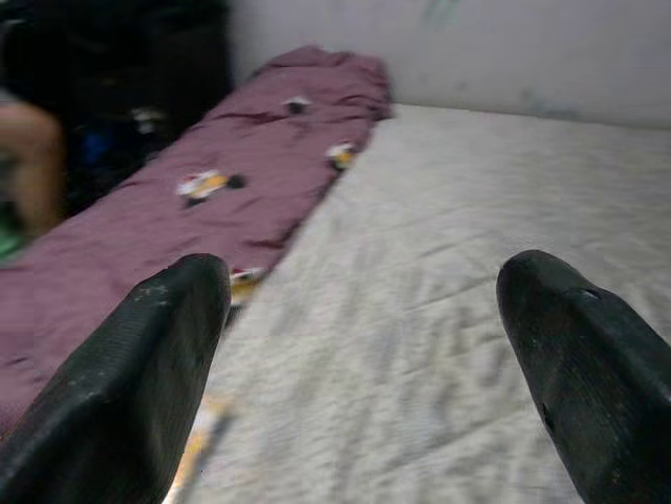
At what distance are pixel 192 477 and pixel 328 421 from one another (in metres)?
0.15

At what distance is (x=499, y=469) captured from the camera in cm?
42.8

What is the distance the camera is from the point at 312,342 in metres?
0.56

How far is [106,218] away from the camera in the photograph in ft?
2.62

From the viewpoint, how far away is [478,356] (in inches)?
21.36

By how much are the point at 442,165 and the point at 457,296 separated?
433mm

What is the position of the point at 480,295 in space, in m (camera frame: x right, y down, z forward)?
(0.212, 0.063, 0.632)

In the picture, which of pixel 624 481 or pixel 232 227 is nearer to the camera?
pixel 624 481

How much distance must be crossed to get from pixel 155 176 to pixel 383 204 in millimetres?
486

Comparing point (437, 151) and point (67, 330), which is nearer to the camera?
point (67, 330)

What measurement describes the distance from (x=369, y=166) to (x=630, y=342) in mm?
931

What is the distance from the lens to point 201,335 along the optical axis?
8.6 cm

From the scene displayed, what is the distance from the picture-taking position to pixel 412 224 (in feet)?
2.58

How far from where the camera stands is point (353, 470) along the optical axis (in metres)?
0.43

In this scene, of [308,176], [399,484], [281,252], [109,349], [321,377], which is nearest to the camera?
[109,349]

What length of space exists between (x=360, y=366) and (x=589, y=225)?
54.5 centimetres

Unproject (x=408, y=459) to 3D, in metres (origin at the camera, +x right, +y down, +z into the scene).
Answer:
(0.073, 0.210, 0.437)

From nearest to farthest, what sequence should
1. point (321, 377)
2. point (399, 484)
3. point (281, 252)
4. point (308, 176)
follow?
point (399, 484) → point (321, 377) → point (281, 252) → point (308, 176)

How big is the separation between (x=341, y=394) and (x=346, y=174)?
55.3 centimetres

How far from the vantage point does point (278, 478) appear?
1.396 feet

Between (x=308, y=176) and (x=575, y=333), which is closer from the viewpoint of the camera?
(x=575, y=333)

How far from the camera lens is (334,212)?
0.82m

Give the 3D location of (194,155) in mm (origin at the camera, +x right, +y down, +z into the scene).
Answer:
(-323, -220, 972)
